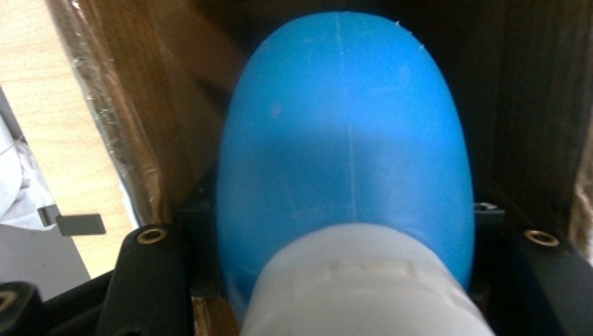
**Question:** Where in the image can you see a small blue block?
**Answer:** There isn't a small blue block in this view.

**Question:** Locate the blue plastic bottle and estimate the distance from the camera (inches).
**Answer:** 346,147, 2.5 inches

